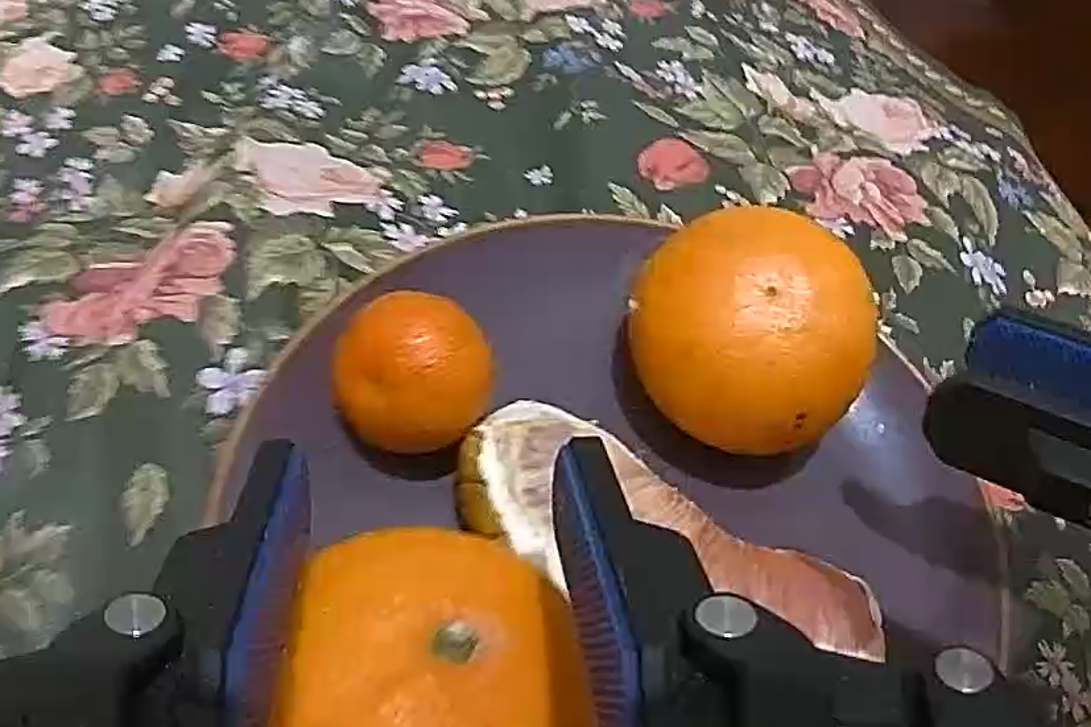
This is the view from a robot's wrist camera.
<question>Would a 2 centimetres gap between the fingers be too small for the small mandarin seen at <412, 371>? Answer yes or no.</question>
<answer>Yes.</answer>
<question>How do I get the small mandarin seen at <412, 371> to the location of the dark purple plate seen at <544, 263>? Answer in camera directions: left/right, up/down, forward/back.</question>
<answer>3.4 centimetres to the right, 2.3 centimetres up, 4.5 centimetres forward.</answer>
